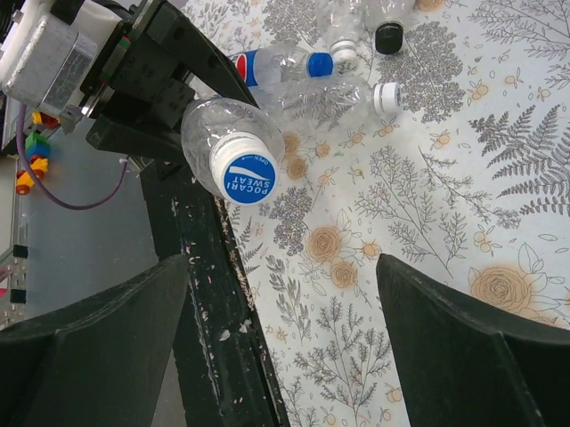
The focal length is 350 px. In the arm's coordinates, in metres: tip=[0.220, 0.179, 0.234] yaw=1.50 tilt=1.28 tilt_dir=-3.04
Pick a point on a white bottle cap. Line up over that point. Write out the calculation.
White bottle cap: pixel (244, 168)
Where the gripper would land: (402, 310)
Offset right in the image ≈ -0.011 m
Offset up in the image ≈ 0.041 m
Image right, in the arm's axes = (cos(yaw), sin(yaw)) = (cos(1.50), sin(1.50)) = (0.071, 0.997)
Image up, in the arm's axes = (-sin(yaw), cos(yaw)) = (-0.997, 0.071)
Move = offset right × image right + offset up × image up = -0.011 × (0.071, 0.997) + 0.041 × (-0.997, 0.071) = (-0.042, -0.008) m
New position = tip + move = (0.220, 0.179) + (-0.042, -0.008) = (0.178, 0.171) m
Length of the move = √((-0.042)² + (-0.008)²) = 0.043 m
Lined up already (within 0.02 m)? 0.043 ≥ 0.02, so no
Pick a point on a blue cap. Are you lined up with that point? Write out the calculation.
Blue cap: pixel (319, 64)
Where the gripper would land: (402, 310)
Offset right in the image ≈ -0.052 m
Offset up in the image ≈ 0.279 m
Image right, in the arm's axes = (cos(yaw), sin(yaw)) = (cos(1.50), sin(1.50)) = (0.071, 0.997)
Image up, in the arm's axes = (-sin(yaw), cos(yaw)) = (-0.997, 0.071)
Move = offset right × image right + offset up × image up = -0.052 × (0.071, 0.997) + 0.279 × (-0.997, 0.071) = (-0.282, -0.032) m
New position = tip + move = (0.220, 0.179) + (-0.282, -0.032) = (-0.062, 0.147) m
Length of the move = √((-0.282)² + (-0.032)²) = 0.284 m
Lined up (within 0.02 m)? 0.284 ≥ 0.02, so no
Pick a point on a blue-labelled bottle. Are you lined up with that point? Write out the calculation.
Blue-labelled bottle: pixel (273, 64)
Where the gripper would land: (402, 310)
Offset right in the image ≈ -0.109 m
Offset up in the image ≈ 0.299 m
Image right, in the arm's axes = (cos(yaw), sin(yaw)) = (cos(1.50), sin(1.50)) = (0.071, 0.997)
Image up, in the arm's axes = (-sin(yaw), cos(yaw)) = (-0.997, 0.071)
Move = offset right × image right + offset up × image up = -0.109 × (0.071, 0.997) + 0.299 × (-0.997, 0.071) = (-0.306, -0.087) m
New position = tip + move = (0.220, 0.179) + (-0.306, -0.087) = (-0.086, 0.092) m
Length of the move = √((-0.306)² + (-0.087)²) = 0.318 m
Lined up (within 0.02 m)? 0.318 ≥ 0.02, so no
